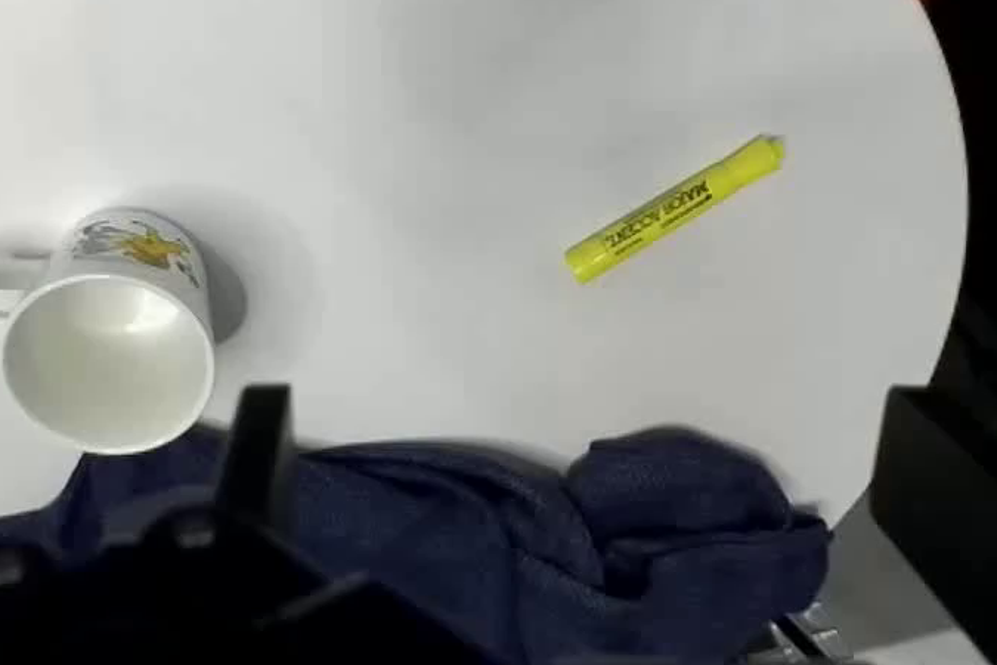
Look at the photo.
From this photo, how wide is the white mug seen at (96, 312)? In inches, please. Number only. 4.0
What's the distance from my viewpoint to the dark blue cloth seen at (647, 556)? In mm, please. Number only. 634
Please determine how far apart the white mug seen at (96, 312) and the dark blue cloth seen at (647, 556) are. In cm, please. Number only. 34.3
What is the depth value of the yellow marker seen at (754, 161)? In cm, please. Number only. 54.4
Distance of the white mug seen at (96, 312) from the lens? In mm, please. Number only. 563
